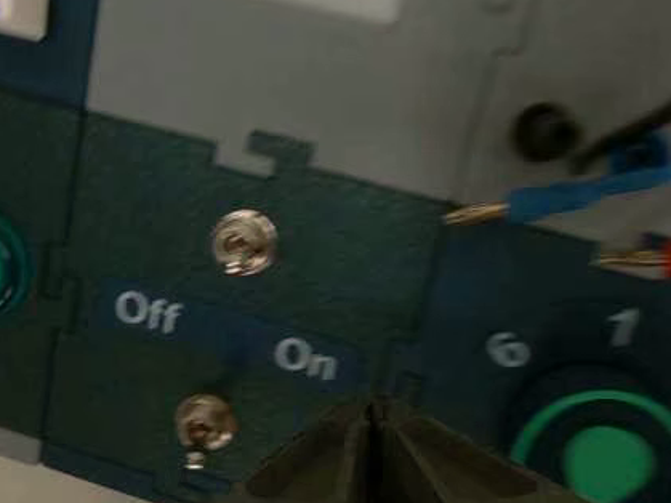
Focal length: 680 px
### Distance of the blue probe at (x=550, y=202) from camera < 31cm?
yes

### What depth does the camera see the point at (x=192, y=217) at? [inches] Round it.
around 7in

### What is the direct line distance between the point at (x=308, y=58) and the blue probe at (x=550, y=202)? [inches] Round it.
around 3in

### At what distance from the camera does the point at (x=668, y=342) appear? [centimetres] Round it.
around 17cm

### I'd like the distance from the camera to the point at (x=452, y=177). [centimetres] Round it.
around 17cm

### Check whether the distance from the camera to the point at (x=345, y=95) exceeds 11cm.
yes

